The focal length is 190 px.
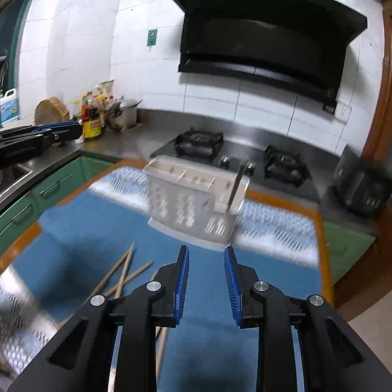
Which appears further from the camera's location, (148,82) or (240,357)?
(148,82)

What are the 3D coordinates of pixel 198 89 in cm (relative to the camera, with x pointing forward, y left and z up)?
(99.5, -0.9, 65.0)

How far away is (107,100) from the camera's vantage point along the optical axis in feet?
3.652

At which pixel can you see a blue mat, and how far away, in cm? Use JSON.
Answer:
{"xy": [84, 229], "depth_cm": 38.2}

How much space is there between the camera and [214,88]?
965mm

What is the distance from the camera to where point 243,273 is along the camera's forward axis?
88mm

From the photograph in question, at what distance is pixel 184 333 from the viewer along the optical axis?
0.237 metres

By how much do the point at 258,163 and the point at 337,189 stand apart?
1.354 ft

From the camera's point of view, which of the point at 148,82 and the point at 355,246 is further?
the point at 148,82

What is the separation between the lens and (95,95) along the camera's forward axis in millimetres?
1039

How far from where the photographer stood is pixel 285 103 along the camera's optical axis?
86.3 cm

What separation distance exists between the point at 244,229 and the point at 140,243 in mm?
246

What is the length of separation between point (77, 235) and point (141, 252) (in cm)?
16.7

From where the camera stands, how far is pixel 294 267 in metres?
0.346

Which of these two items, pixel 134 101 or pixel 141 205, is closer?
pixel 141 205

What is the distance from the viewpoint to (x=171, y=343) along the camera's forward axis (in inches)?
8.71

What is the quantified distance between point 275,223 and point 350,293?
0.745 meters

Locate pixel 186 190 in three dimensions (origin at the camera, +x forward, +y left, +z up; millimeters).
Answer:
(325, 17, 10)

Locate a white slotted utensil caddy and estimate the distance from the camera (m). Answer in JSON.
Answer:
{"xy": [196, 199], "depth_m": 0.329}
